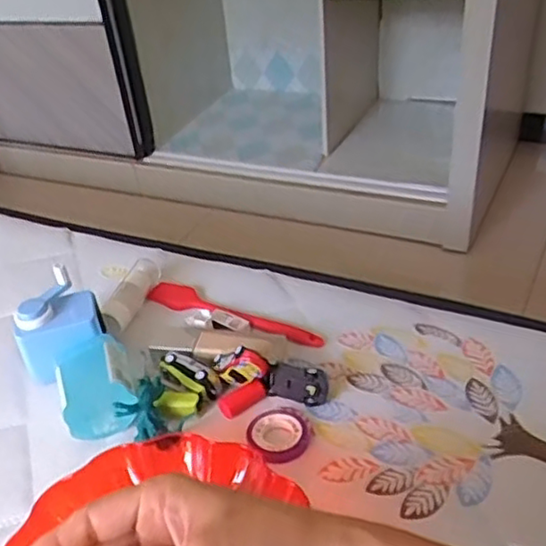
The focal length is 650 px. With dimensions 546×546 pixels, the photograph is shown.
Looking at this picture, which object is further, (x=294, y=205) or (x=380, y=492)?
(x=294, y=205)

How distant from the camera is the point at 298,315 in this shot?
0.668 metres

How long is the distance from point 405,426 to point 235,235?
1243 millimetres

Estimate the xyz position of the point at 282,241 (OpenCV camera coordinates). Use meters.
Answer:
(0.021, -0.079, 1.661)

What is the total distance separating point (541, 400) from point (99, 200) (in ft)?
4.956

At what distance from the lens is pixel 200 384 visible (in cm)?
56.1

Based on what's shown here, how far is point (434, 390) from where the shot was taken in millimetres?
549

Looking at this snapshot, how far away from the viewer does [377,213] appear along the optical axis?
144.2cm

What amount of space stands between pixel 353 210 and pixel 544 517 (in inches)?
41.29

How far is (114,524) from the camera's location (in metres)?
0.292

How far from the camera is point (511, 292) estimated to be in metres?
1.521

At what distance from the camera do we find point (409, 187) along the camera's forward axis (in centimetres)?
141.6

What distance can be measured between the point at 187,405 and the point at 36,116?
1.383 meters

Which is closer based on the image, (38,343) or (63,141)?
(38,343)

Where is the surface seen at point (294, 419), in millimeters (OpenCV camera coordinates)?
(17, 121, 536)

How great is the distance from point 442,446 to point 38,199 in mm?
1675

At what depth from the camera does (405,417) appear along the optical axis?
0.530 m

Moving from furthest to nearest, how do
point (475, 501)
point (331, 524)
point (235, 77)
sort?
point (235, 77) > point (475, 501) > point (331, 524)

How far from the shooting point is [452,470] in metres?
0.486

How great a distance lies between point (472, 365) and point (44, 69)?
1.373 metres

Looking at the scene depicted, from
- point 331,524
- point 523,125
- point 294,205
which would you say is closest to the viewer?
point 331,524

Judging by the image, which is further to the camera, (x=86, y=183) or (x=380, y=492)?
(x=86, y=183)

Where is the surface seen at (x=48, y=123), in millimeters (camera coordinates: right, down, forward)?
(-594, -395, 1702)
